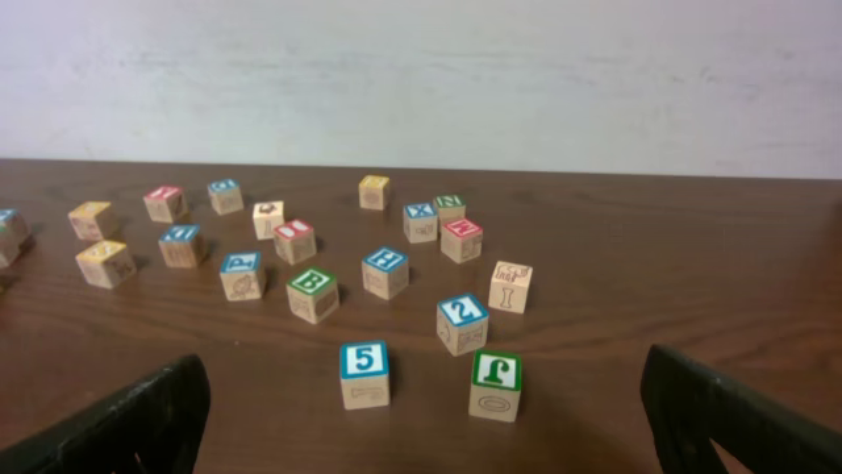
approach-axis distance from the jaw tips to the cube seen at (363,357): 14.7 cm.
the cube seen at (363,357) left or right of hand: Left.
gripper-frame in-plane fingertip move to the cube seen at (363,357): Left by 3.5 cm, down by 11.6 cm.
